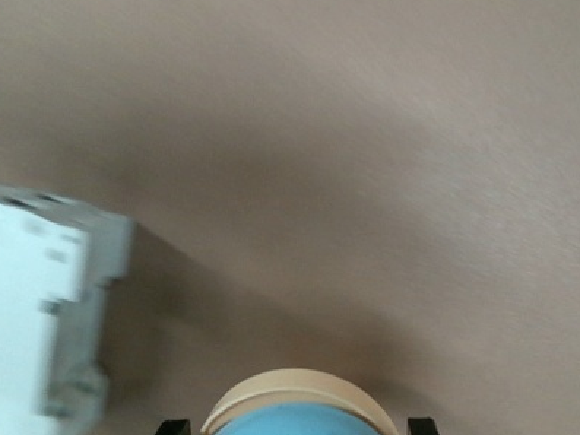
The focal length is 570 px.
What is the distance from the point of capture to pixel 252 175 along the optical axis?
183 millimetres

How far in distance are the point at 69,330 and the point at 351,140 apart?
10.3 cm

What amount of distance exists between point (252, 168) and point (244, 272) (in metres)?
0.034

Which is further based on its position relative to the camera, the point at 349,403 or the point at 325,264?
the point at 325,264

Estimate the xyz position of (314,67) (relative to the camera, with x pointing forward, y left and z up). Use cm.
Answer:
(17.8, -0.8, 4.6)

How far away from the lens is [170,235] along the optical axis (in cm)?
18.8

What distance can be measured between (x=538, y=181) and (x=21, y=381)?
0.165 m

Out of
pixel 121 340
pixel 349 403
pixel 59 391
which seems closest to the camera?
pixel 349 403

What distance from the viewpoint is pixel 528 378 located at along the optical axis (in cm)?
18.0

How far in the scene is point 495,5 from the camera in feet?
0.558

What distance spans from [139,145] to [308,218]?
5.9cm

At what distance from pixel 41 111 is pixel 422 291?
0.443 ft

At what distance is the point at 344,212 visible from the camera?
0.181m

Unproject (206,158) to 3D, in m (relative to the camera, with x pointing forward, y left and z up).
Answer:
(0.184, 0.026, 0.019)

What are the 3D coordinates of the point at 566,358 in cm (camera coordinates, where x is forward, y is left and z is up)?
(17.8, -9.1, -4.7)

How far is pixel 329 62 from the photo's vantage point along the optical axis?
17.7cm

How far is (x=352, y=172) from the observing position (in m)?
0.180

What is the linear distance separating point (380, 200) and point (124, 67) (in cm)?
9.1

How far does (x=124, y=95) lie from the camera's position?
0.184 m

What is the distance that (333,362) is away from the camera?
0.186 meters

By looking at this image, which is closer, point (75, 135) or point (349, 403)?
point (349, 403)

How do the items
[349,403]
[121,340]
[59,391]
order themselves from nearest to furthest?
[349,403]
[59,391]
[121,340]

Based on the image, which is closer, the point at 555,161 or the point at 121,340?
the point at 555,161
